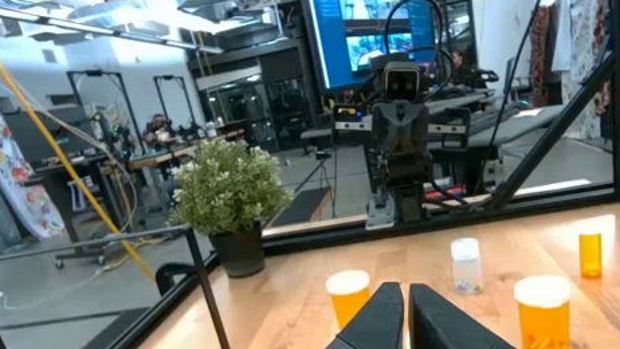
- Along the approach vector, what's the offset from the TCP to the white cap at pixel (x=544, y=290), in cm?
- 22.7 cm along the approach axis.
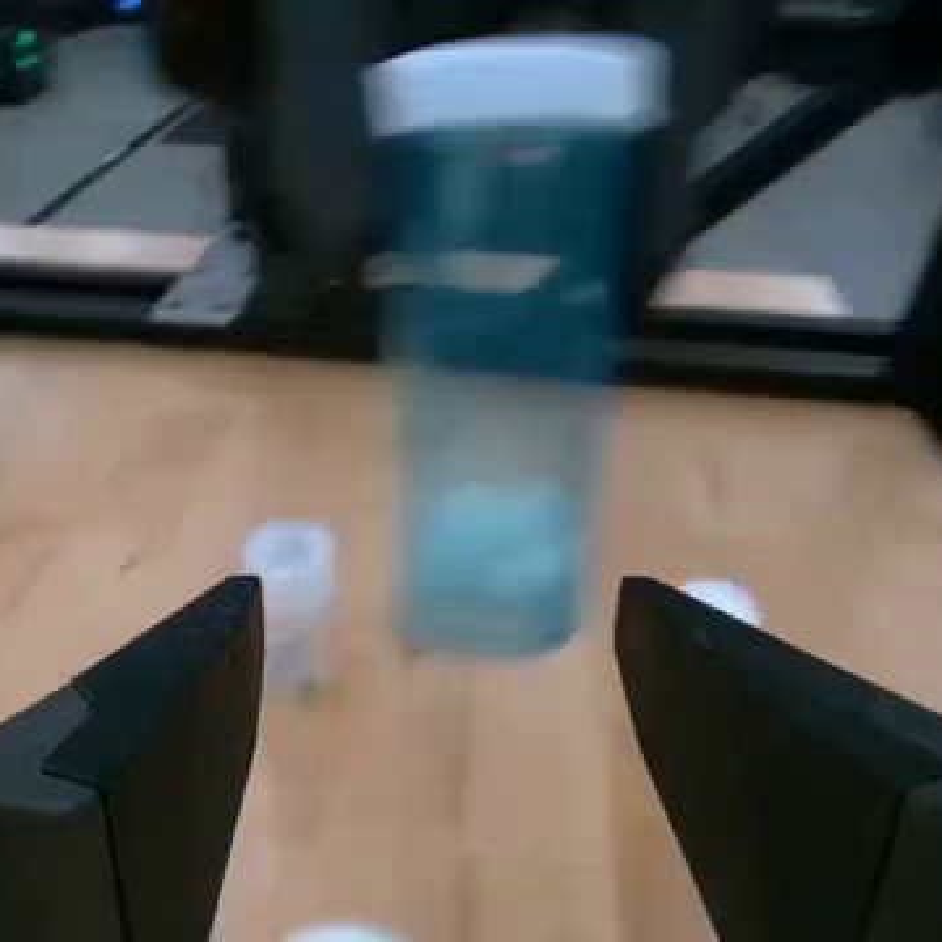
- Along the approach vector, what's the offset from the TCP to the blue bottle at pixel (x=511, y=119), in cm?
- 1.0 cm along the approach axis.
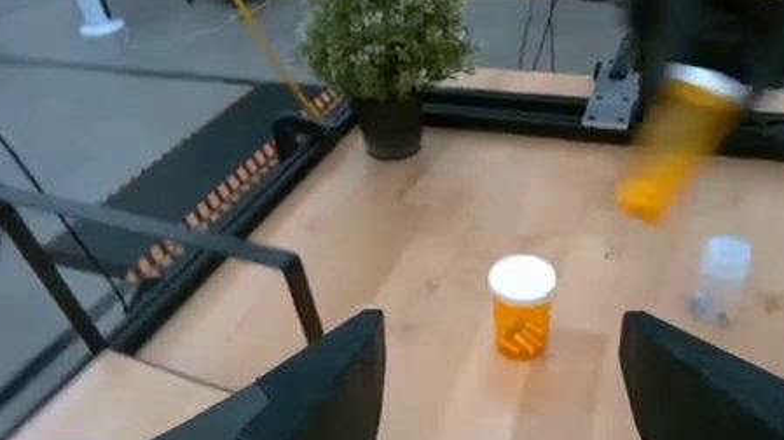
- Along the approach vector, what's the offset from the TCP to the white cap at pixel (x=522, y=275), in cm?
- 25.9 cm along the approach axis.
